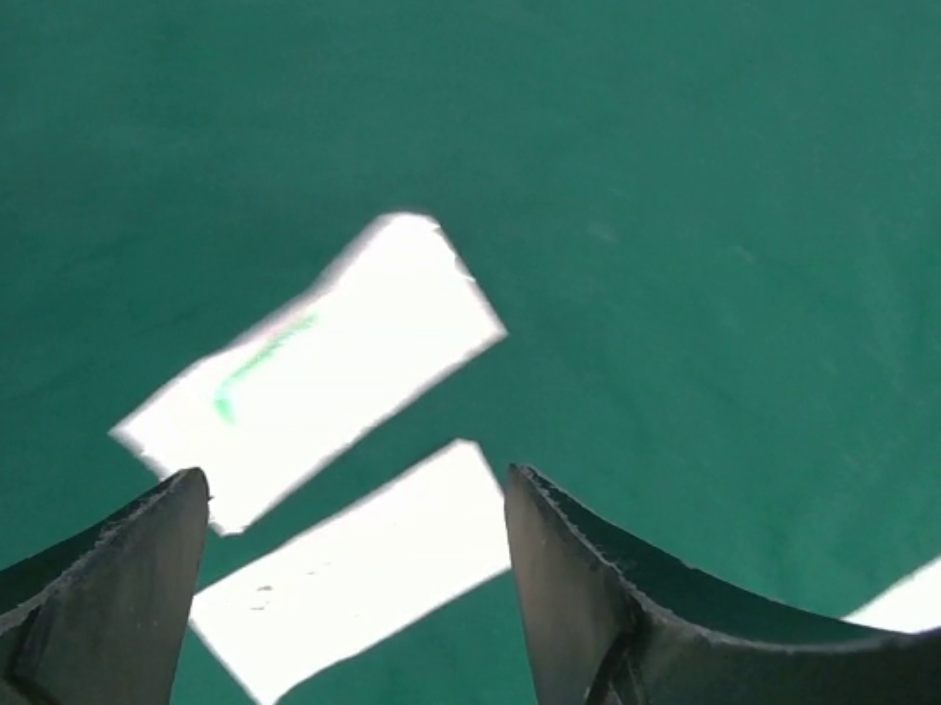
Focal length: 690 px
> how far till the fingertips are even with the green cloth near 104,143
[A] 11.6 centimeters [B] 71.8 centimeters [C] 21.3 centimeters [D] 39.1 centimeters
A
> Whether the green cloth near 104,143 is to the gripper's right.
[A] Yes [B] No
B
